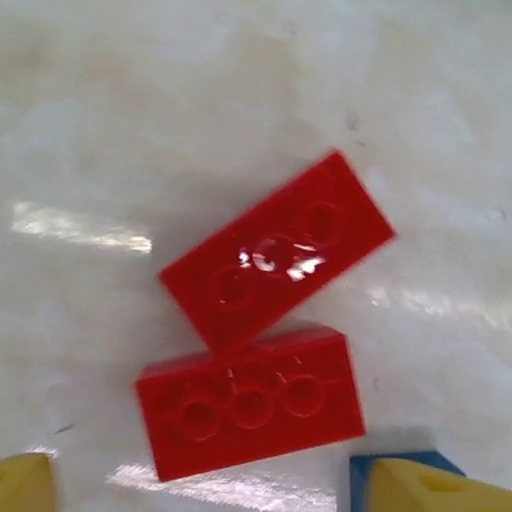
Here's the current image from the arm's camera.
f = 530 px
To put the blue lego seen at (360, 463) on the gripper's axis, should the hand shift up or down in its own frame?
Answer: You'd move down.
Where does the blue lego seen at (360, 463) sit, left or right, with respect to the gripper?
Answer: Looks like right.
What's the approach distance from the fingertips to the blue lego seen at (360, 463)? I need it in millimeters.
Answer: Roughly 64 mm.
